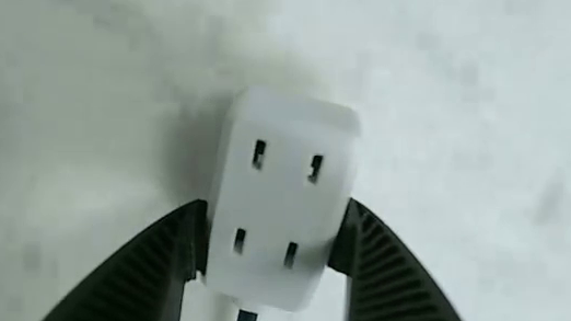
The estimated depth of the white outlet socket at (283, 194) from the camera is 11.9cm.
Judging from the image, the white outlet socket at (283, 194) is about 5.6cm long.
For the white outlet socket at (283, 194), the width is 3.3cm.
